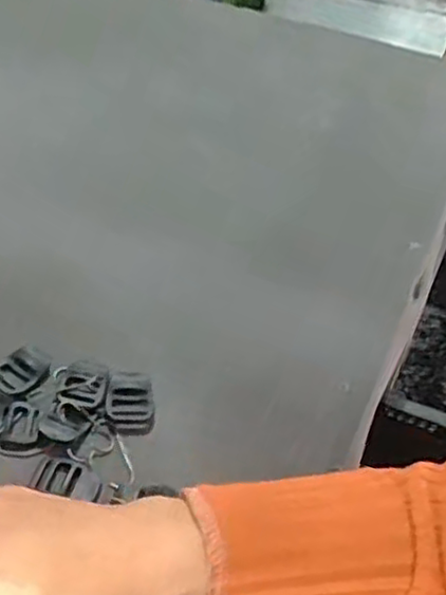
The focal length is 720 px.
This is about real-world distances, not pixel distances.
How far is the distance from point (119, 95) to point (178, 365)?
0.327 metres

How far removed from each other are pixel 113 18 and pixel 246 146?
0.564ft

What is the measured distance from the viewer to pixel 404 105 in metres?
0.691

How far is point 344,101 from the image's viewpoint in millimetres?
677

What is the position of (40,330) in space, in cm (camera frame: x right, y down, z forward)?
(-12.1, 2.2, 46.7)

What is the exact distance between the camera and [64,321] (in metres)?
0.472

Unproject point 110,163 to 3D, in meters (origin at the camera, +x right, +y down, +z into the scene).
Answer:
(-0.113, -0.129, 0.727)

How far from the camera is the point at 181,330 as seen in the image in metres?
0.482

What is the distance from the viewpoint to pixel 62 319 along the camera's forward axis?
0.471 m

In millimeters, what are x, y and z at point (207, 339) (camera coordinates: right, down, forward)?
(-11, 29, 477)

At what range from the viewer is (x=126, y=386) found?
448 millimetres

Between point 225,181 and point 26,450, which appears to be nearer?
point 26,450

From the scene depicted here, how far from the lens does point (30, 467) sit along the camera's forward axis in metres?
0.402

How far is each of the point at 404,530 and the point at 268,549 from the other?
0.191 feet

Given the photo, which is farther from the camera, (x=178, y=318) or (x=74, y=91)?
(x=74, y=91)

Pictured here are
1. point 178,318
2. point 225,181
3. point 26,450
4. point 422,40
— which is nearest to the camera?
point 26,450

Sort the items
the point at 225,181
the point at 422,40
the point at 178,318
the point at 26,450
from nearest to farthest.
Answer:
the point at 26,450 < the point at 178,318 < the point at 225,181 < the point at 422,40

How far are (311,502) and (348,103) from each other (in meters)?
0.469

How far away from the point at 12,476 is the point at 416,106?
492mm

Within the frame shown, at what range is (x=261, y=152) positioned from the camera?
2.207 feet

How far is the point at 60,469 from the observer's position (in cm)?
40.2

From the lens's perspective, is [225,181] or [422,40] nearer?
[225,181]

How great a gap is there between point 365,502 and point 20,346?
0.260m
